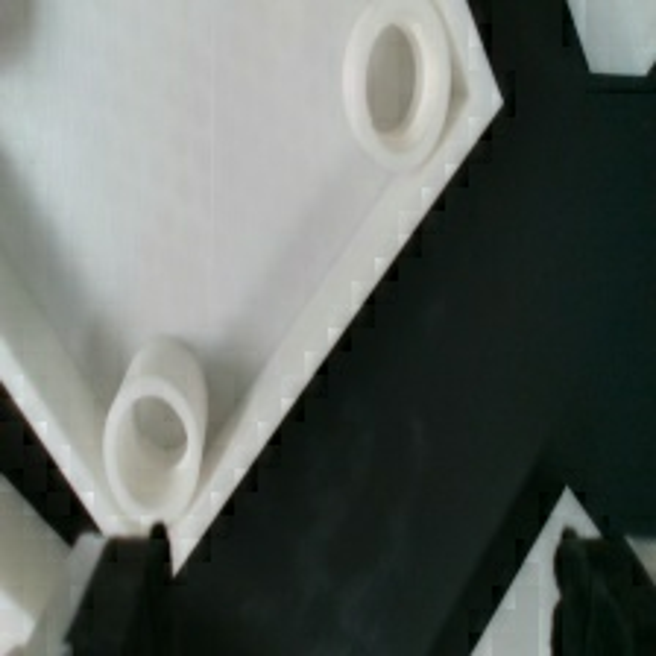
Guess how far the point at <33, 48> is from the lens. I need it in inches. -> Its depth is about 6.3 in.
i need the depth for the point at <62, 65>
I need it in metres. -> Roughly 0.163 m from the viewpoint.
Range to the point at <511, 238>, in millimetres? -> Close to 199 mm.
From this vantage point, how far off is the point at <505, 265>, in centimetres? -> That's 20.0 cm.
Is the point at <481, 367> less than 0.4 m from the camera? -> yep
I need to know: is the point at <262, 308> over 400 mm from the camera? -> nope
